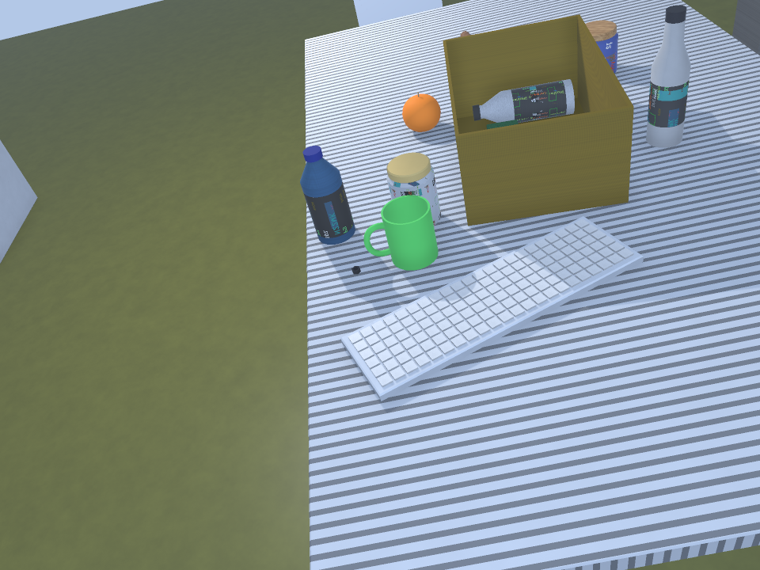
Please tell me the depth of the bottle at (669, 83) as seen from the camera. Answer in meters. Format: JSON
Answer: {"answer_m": 1.076}
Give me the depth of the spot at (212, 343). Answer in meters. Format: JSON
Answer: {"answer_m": 2.068}
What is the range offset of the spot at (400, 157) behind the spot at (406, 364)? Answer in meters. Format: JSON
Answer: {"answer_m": 0.209}
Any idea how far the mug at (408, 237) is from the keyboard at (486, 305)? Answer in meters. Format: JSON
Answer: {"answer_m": 0.164}
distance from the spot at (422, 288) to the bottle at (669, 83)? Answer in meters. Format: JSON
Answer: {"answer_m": 0.536}
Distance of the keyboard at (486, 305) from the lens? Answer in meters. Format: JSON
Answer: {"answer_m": 0.927}
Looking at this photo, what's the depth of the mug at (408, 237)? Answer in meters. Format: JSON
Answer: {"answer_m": 0.998}
